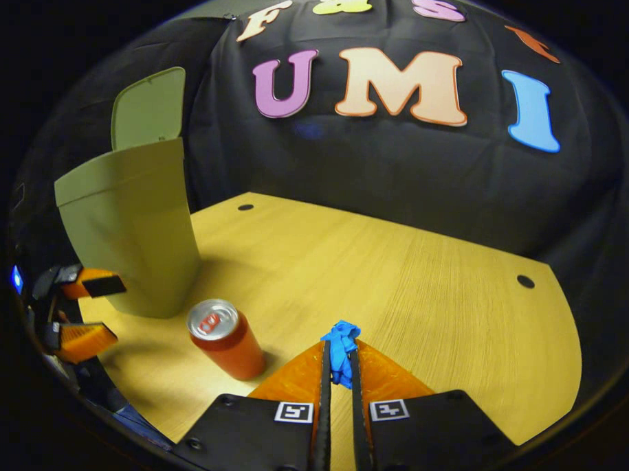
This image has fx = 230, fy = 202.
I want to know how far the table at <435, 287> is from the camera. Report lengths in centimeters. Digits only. 34.5
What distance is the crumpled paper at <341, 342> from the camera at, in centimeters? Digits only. 12.6
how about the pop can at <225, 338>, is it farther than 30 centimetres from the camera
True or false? False.
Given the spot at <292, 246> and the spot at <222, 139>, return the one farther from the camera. spot at <222, 139>
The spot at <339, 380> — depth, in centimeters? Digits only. 9.4
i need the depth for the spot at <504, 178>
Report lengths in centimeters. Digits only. 36.6
